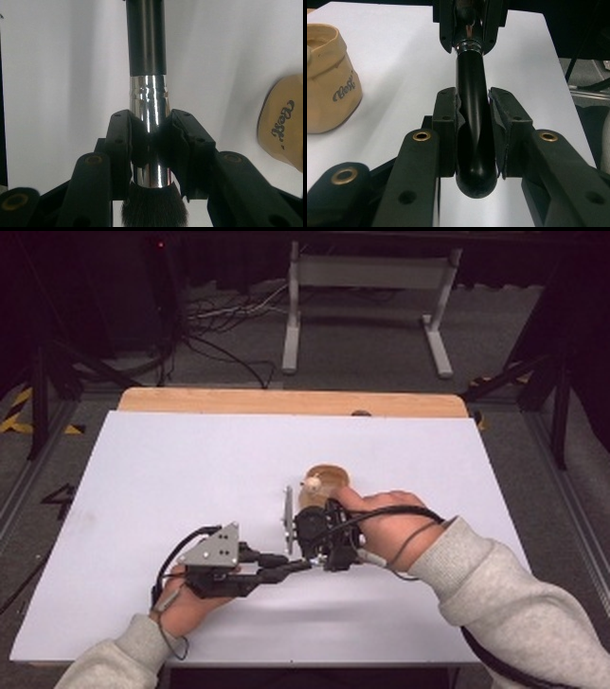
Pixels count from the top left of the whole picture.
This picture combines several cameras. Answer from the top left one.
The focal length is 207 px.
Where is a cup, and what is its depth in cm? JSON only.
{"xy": [296, 124], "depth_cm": 15.5}
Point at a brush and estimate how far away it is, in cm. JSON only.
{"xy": [147, 57], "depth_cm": 8.1}
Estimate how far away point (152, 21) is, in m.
0.079
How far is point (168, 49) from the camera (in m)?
0.179
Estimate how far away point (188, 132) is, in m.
0.076
